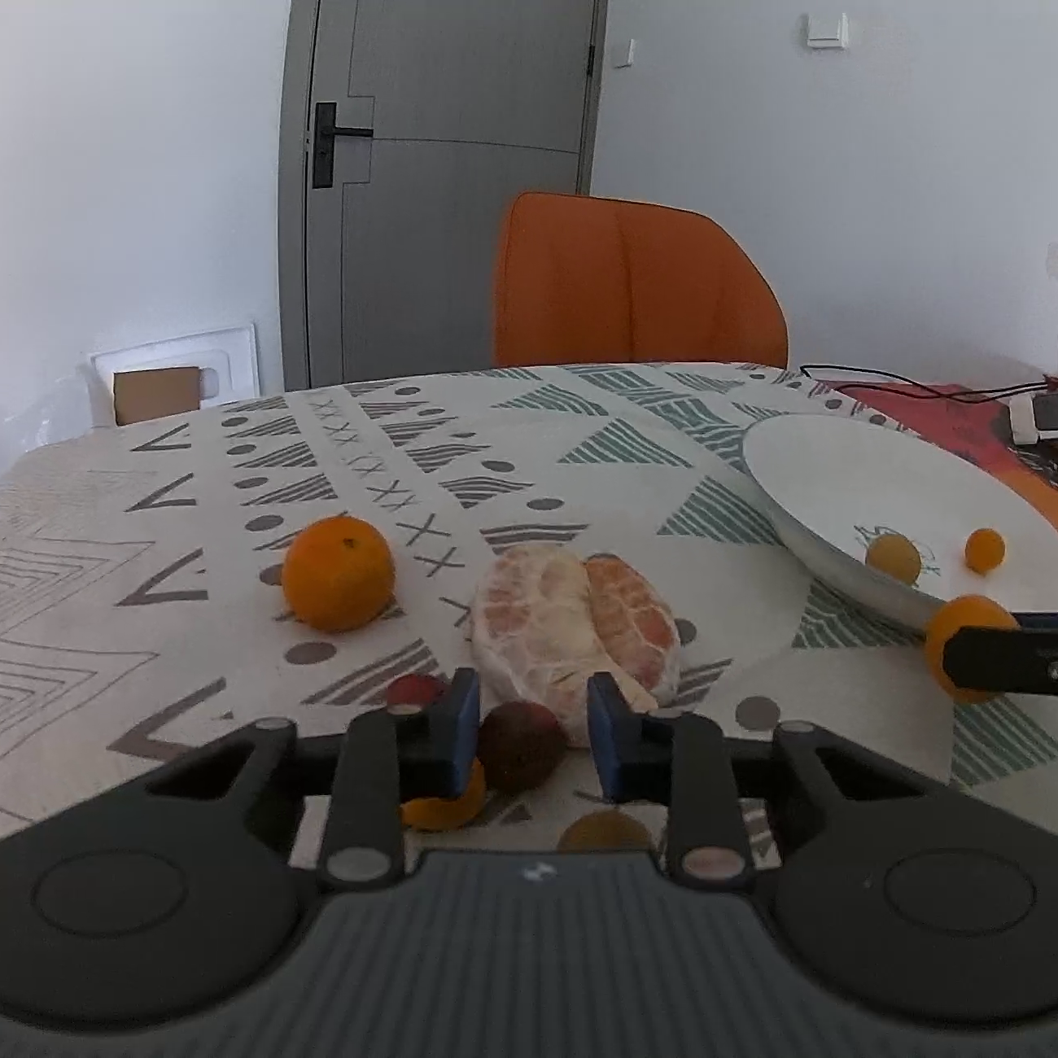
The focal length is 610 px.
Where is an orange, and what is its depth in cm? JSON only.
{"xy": [337, 574], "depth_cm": 19.4}
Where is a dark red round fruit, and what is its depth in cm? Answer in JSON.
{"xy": [413, 688], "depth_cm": 16.5}
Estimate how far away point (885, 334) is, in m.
0.891
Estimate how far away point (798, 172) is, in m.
0.943
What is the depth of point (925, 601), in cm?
19.3
